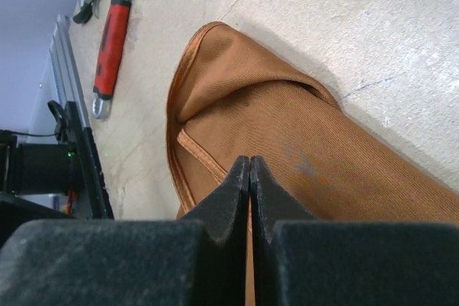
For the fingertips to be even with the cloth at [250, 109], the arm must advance 0.045 m.
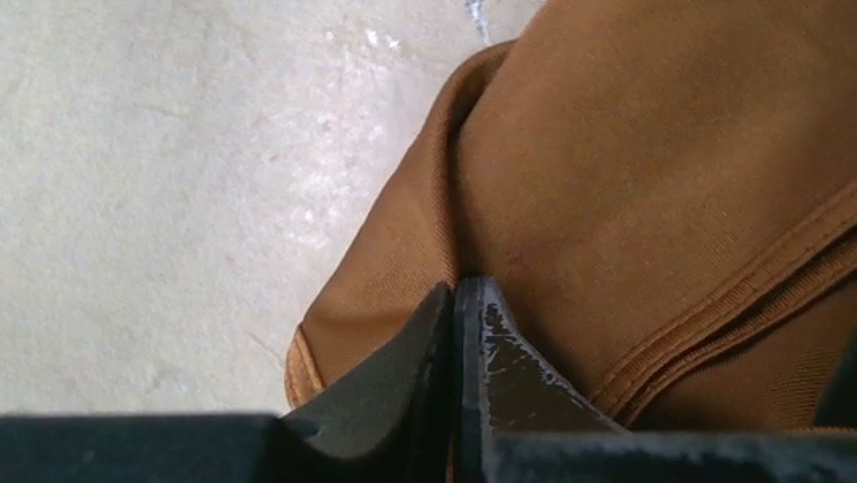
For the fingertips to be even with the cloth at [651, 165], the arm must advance 0.017 m.
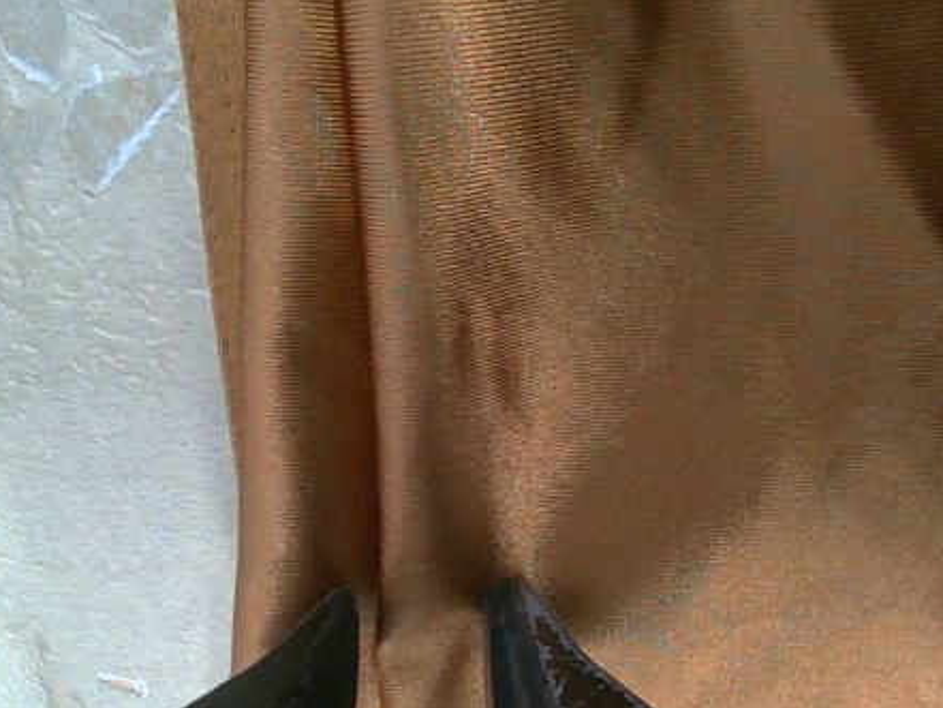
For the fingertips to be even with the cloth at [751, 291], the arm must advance 0.017 m.
